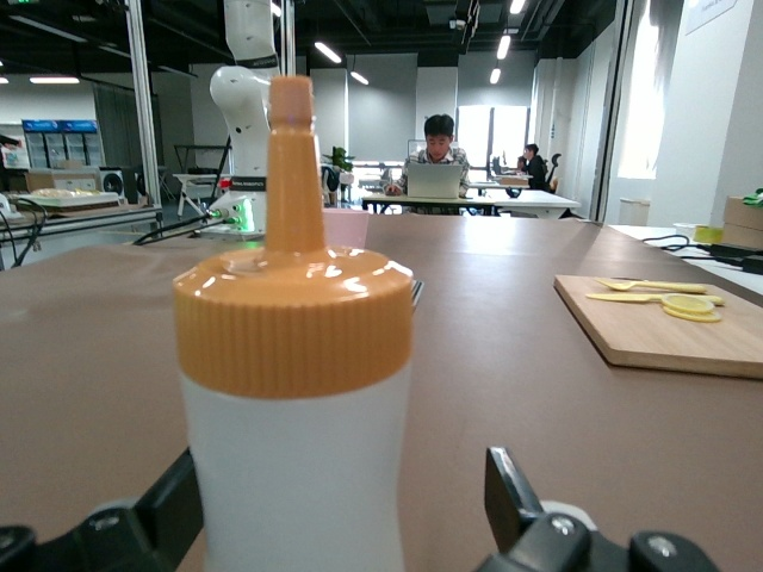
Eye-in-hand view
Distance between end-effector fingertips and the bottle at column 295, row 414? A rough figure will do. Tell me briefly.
Looks like 7 centimeters.
